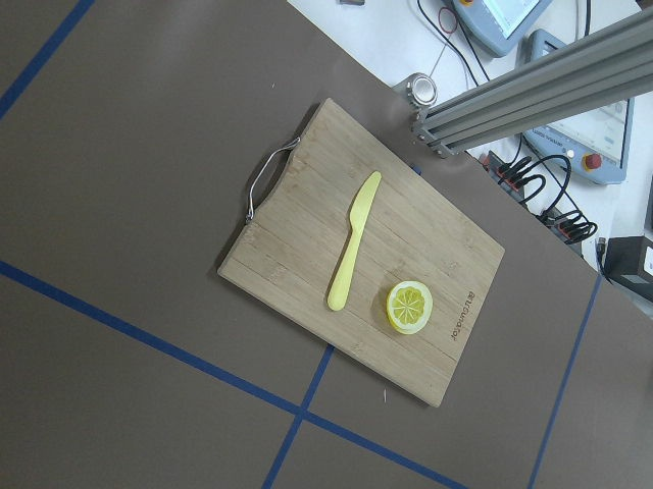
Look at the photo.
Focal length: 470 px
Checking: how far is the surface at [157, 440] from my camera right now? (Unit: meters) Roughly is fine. around 0.46 m
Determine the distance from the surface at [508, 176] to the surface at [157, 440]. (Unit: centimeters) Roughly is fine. around 65 cm
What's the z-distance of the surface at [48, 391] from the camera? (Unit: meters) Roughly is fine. around 0.42 m
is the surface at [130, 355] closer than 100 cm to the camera yes
